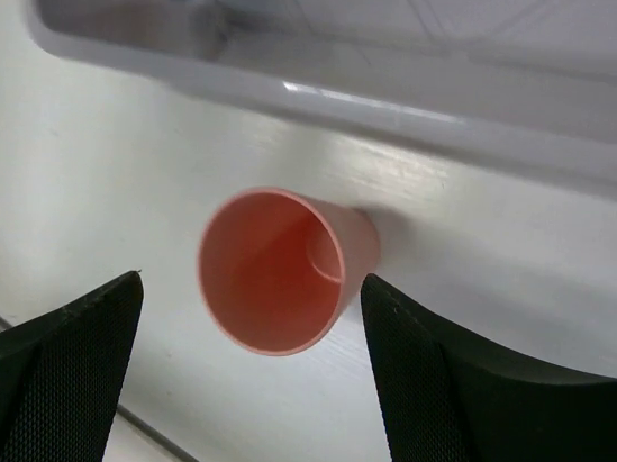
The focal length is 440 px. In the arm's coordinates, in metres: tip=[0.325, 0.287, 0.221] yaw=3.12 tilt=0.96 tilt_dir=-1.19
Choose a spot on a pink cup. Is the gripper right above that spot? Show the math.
Pink cup: at (286, 257)
Spot straight below the gripper: (358, 256)
Offset right in the picture ~ -0.067 m
Offset up in the picture ~ -0.007 m
Picture right, in the arm's axes = (cos(yaw), sin(yaw)) = (cos(3.12), sin(3.12)) = (-1.000, 0.022)
Picture up, in the arm's axes = (-sin(yaw), cos(yaw)) = (-0.022, -1.000)
Move = offset right * picture right + offset up * picture up = -0.067 * (-1.000, 0.022) + (-0.007) * (-0.022, -1.000) = (0.067, 0.006) m
Target = tip + move = (0.325, 0.287) + (0.067, 0.006) = (0.392, 0.293) m
Length of the move = sqrt(0.067**2 + 0.006**2) = 0.067 m
Lined up (within 0.02 m)? 0.067 >= 0.02, so no
